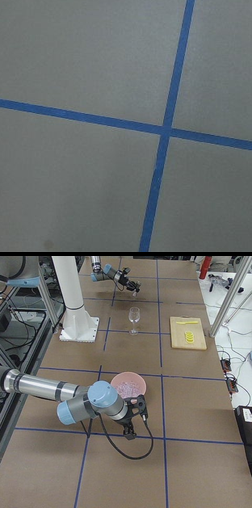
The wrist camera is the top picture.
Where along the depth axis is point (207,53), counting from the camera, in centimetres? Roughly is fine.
44 cm
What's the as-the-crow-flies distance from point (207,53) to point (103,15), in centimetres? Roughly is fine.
14 cm
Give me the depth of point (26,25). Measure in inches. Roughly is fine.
19 in
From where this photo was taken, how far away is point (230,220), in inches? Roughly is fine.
15 in
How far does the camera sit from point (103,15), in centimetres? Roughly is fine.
47 cm
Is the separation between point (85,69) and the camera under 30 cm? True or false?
False
